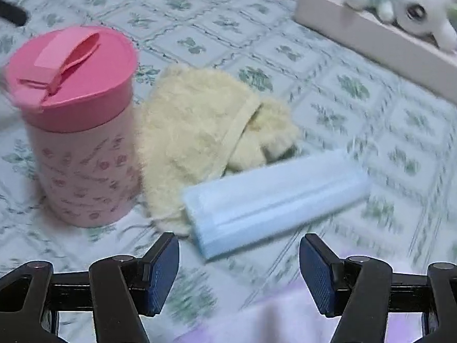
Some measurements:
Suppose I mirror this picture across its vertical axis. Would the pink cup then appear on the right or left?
right
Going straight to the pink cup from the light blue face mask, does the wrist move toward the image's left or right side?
left
